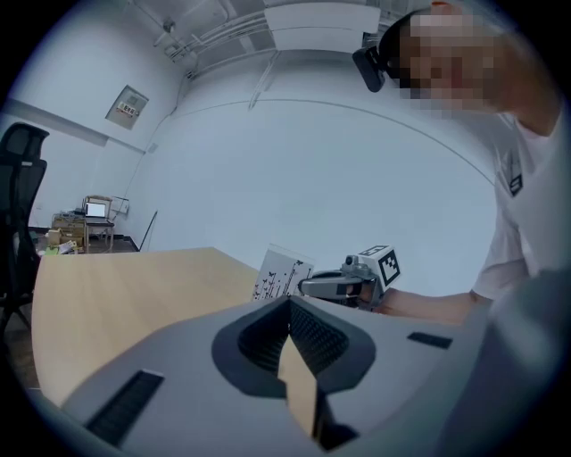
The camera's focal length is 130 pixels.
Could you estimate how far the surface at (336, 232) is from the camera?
about 73.6 cm

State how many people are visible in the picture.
One person

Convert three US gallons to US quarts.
12 quarts

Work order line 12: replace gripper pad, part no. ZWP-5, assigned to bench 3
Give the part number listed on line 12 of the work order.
The part number listed is ZWP-5.

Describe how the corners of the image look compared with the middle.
The corners are dark and heavily vignetted, while the middle is brighter.

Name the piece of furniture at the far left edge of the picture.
A black office chair

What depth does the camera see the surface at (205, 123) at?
about 100.5 cm

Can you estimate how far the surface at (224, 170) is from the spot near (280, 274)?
about 99.1 cm

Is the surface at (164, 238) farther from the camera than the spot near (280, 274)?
yes

